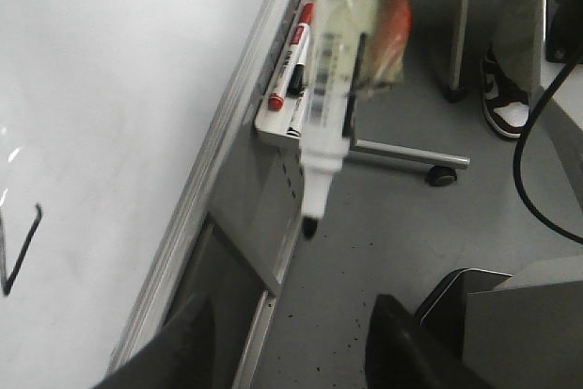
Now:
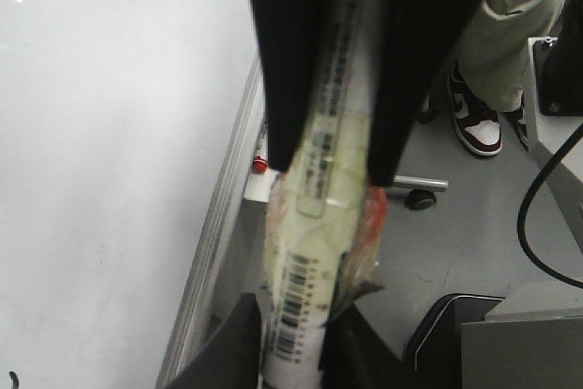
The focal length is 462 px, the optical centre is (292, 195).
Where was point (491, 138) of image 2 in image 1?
[519, 120]
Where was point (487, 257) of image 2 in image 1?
[503, 237]
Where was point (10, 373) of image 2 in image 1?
[36, 206]
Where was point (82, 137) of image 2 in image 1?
[108, 19]
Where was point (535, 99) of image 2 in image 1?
[542, 47]
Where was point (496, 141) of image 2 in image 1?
[523, 123]
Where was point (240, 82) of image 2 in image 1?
out of view
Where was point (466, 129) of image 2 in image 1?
[495, 110]
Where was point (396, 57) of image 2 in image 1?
moved
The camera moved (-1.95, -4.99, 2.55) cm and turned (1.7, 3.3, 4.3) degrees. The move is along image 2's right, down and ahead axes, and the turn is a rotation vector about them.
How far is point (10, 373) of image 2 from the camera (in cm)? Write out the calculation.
In image 1: (36, 206)
Lens distortion: small
Corrected for the turn = (36, 206) rotated by (-1.7, -3.3, -4.3) degrees = (2, 241)
Shift in y = 241 − 373 = -132 px
Pixels from centre = 241 − 195 = 46 px
Depth = (focal length × move down − pixels from centre × move ahead) ÷ shift = (462 × (-4.99) − 46 × 2.55) ÷ (-132) = (-2305.38 − 117.3) ÷ (-132) = -2422.68 ÷ (-132) = 18.4 cm
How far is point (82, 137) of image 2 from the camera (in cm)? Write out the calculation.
In image 1: (108, 19)
Lens distortion: small
Corrected for the turn = (108, 19) rotated by (-1.7, -3.3, -4.3) degrees = (66, 46)
Shift in y = 46 − 137 = -91 px
Pixels from centre = 46 − 195 = -149 px
Depth = (focal length × move down − pixels from centre × move ahead) ÷ shift = (462 × (-4.99) − (-149) × 2.55) ÷ (-91) = (-2305.38 − (-379.95)) ÷ (-91) = -1925.43 ÷ (-91) = 21.2 cm
